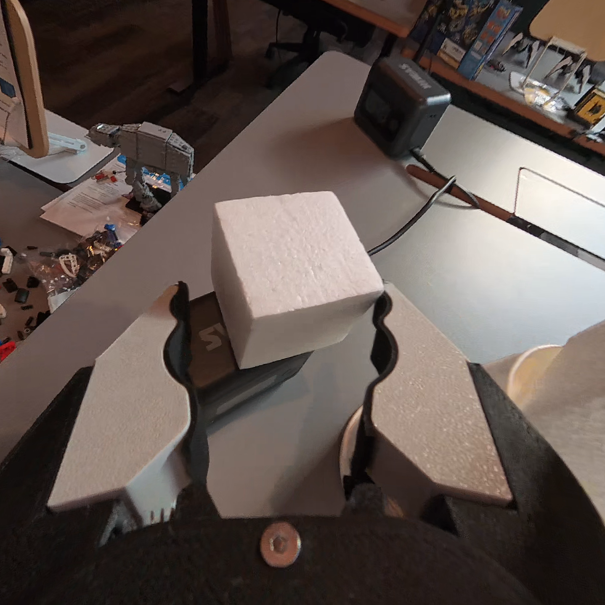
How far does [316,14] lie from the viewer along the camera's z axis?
140.5 centimetres

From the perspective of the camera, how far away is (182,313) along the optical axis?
4.50 inches

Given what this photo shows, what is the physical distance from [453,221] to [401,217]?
2.11 inches

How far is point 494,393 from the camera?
8.2 cm

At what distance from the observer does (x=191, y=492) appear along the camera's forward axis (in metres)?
0.06

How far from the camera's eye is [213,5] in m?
2.70

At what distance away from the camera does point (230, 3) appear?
2.77 m

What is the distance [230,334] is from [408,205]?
0.802ft

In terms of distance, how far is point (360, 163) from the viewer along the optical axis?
336 mm

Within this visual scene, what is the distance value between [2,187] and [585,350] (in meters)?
0.89

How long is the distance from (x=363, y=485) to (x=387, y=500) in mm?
17

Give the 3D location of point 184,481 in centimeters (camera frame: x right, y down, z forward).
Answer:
(-2.5, 3.8, 7.0)

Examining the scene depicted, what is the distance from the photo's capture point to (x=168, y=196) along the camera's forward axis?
0.71m

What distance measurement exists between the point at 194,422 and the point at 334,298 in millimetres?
59

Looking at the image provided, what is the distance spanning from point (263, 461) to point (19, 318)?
56.2 centimetres

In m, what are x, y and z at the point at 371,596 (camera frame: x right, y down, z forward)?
(0.009, 0.039, 0.045)

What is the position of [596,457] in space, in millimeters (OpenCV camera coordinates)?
(71, 38, 85)

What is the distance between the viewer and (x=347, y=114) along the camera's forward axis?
0.38 m
